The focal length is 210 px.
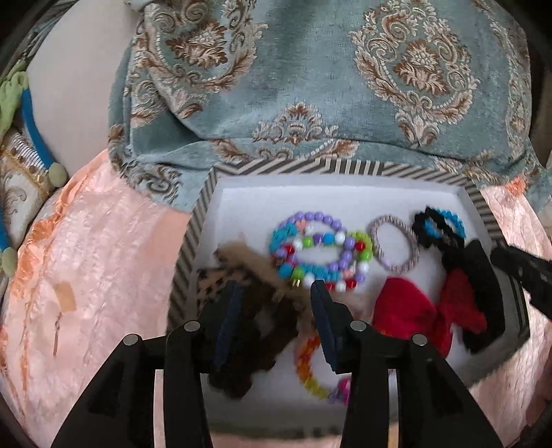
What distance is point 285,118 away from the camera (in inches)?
9.47

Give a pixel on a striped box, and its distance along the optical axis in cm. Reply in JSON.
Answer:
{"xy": [293, 165], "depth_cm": 20.6}

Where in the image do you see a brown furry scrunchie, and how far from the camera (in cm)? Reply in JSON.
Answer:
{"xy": [255, 327], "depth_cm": 13.0}

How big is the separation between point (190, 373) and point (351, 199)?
0.679ft

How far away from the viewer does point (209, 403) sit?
0.11 meters

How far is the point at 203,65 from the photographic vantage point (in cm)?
20.9

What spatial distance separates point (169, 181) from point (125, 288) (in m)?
0.14

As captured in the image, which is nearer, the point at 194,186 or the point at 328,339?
the point at 328,339

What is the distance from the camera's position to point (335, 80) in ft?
0.68

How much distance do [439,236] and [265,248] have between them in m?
0.17

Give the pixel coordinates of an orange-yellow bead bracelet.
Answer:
(305, 358)

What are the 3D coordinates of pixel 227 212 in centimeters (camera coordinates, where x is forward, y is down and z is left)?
(20.8, -1.9, 4.9)

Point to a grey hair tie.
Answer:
(397, 268)

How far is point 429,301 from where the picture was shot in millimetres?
122

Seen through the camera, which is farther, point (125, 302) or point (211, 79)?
point (211, 79)

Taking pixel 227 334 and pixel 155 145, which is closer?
pixel 227 334

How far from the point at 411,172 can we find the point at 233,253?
0.21 metres

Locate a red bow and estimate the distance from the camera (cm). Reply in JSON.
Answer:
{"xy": [406, 306], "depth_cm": 12.2}

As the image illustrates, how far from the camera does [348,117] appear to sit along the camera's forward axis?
226 mm

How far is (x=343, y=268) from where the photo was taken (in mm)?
164

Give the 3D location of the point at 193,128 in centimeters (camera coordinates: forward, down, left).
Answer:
(24.2, -13.6, 11.0)

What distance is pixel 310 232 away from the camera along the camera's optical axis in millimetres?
188
